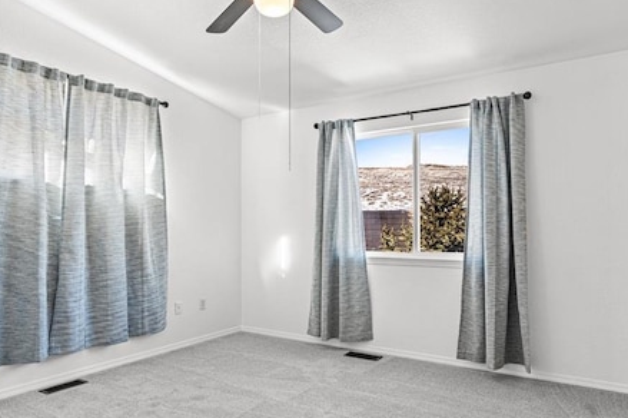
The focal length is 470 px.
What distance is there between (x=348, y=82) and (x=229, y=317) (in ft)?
9.12

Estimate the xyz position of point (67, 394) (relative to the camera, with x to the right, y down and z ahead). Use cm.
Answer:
(-172, 130, 333)

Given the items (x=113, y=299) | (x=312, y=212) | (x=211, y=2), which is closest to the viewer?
(x=211, y=2)

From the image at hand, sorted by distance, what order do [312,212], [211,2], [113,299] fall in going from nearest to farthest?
[211,2] → [113,299] → [312,212]

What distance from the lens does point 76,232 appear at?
3671 millimetres

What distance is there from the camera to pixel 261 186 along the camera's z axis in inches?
206

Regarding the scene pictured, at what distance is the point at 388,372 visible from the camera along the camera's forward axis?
12.2 ft

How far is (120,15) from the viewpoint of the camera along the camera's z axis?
358 centimetres

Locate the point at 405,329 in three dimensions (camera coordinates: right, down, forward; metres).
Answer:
(0.83, 1.09, 4.16)

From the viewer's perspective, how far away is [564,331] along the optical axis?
133 inches

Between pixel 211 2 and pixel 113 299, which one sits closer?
pixel 211 2

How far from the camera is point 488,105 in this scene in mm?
3685

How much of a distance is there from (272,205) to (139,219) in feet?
4.70

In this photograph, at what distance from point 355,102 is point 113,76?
7.08 ft

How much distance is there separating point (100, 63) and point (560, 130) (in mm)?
3709

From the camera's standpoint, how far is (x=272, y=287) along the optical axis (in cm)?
509

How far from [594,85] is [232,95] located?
318 cm

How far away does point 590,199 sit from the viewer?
3.34 metres

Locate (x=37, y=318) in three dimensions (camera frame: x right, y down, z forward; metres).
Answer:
(-1.96, 0.78, 3.41)

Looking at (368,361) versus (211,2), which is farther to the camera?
(368,361)

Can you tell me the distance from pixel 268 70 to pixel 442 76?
149 centimetres

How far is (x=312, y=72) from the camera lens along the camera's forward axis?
4077mm

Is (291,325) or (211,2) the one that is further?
(291,325)
